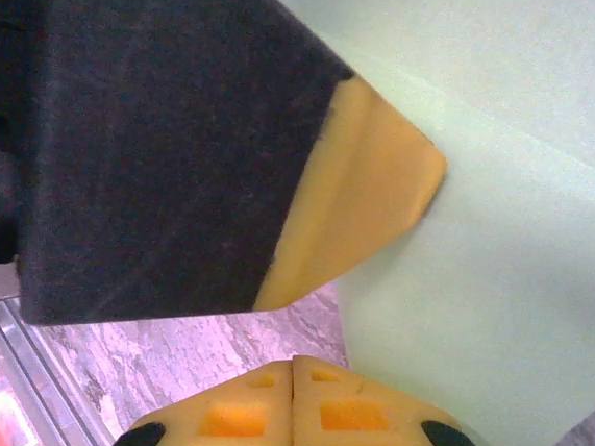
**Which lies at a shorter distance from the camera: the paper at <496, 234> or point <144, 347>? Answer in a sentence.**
In the depth comparison of the paper at <496, 234> and point <144, 347>, the closer one is the paper at <496, 234>.

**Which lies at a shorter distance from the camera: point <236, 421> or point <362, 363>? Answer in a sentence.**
In the depth comparison of point <236, 421> and point <362, 363>, the closer one is point <236, 421>.

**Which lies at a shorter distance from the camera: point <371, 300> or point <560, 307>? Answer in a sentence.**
In the depth comparison of point <371, 300> and point <560, 307>, the closer one is point <560, 307>.

